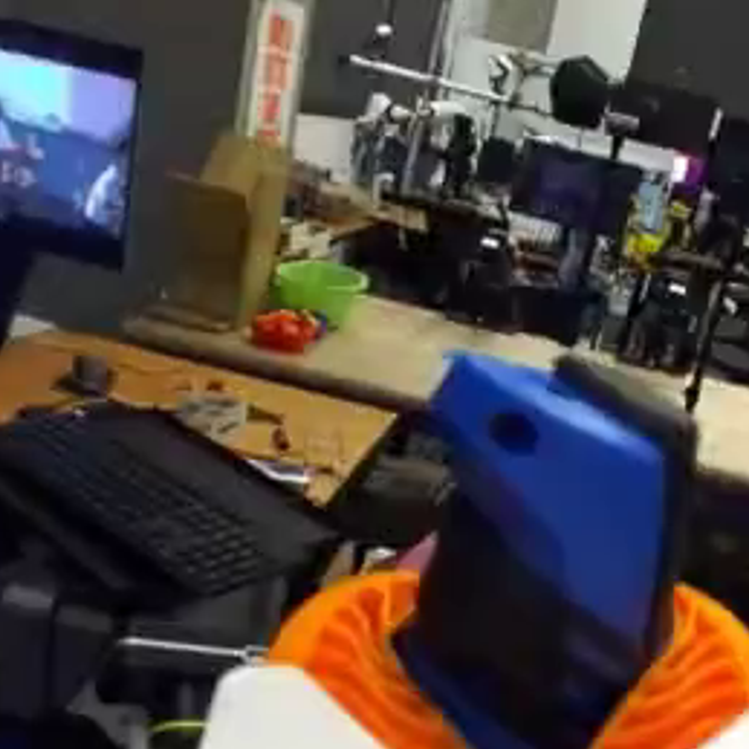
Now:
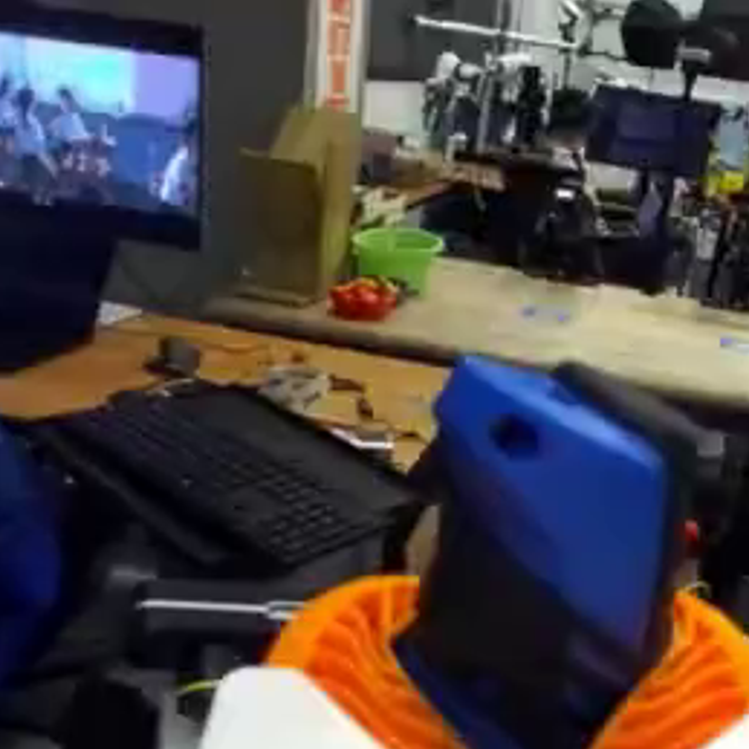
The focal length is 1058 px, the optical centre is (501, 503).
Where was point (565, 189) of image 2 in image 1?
[490, 238]
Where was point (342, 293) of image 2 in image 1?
[263, 323]
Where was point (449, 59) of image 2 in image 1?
[381, 100]
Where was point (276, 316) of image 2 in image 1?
[194, 341]
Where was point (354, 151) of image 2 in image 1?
[282, 183]
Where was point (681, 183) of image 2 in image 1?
[601, 241]
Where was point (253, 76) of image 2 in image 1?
[186, 102]
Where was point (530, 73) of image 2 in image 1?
[462, 122]
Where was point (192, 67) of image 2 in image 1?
[127, 87]
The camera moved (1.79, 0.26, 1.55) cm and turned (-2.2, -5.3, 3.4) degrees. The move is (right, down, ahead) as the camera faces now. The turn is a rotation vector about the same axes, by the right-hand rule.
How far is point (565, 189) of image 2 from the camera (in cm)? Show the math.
In image 1: (490, 238)
Lens distortion: small
Without the rotation = (490, 238) rotated by (2.2, 5.3, -3.4) degrees = (571, 192)
Parallax in x = 571 - 565 = 6 px, too small to triangulate
Depth ≈ 359.2 cm
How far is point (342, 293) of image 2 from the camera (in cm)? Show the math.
In image 1: (263, 323)
Lens distortion: small
Without the rotation = (263, 323) rotated by (2.2, 5.3, -3.4) degrees = (351, 296)
Parallax in x = 351 - 342 = 9 px, too small to triangulate
Depth ≈ 217.5 cm
